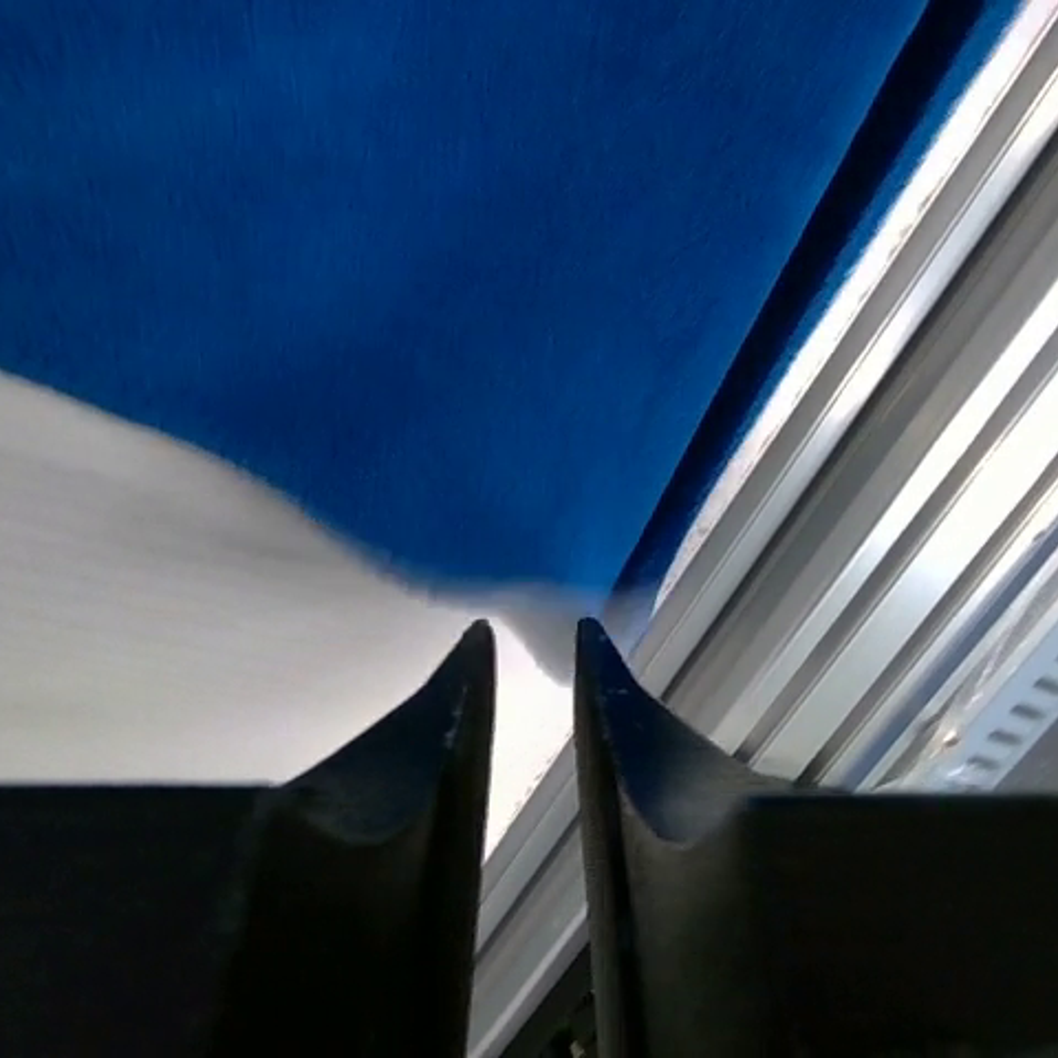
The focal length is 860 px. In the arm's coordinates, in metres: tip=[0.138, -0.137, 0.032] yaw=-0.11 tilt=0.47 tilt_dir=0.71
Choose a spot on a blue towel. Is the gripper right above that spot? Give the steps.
Blue towel: at (380, 221)
Going straight down, the gripper lands at: (483, 553)
Offset right in the image ~ -0.013 m
Offset up in the image ~ 0.065 m
Image right, in the arm's axes = (cos(yaw), sin(yaw)) = (cos(-0.11), sin(-0.11)) = (0.994, -0.110)
Image up, in the arm's axes = (-sin(yaw), cos(yaw)) = (0.110, 0.994)
Move = offset right * image right + offset up * image up = -0.013 * (0.994, -0.110) + 0.065 * (0.110, 0.994) = (-0.006, 0.066) m
Target = tip + move = (0.138, -0.137) + (-0.006, 0.066) = (0.132, -0.071) m
Distance to move = sqrt((-0.006)**2 + 0.066**2) = 0.066 m
Lined up (within 0.02 m)? 0.066 >= 0.02, so no
